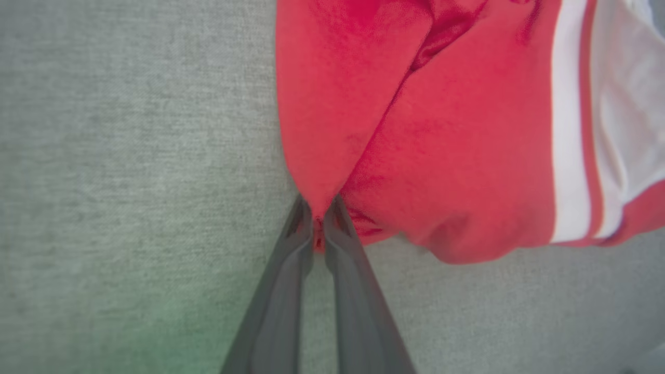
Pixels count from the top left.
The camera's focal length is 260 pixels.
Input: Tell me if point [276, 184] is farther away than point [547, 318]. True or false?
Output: False.
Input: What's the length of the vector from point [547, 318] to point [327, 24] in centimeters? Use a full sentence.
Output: Point [547, 318] and point [327, 24] sit about 18.0 centimetres from each other.
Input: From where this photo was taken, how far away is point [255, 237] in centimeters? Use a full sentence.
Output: In camera coordinates, point [255, 237] has a depth of 9.5 centimetres.
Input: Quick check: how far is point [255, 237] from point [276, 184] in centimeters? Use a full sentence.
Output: The real-world distance between point [255, 237] and point [276, 184] is approximately 2.1 centimetres.
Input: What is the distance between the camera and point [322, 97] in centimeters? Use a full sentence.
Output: In this image, the depth of point [322, 97] is roughly 10.3 centimetres.
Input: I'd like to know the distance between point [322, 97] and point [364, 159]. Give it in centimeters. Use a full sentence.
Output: The actual distance between point [322, 97] and point [364, 159] is close to 3.0 centimetres.
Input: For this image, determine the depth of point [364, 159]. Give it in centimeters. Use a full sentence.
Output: Looking through the camera, point [364, 159] is about 10.4 centimetres away.
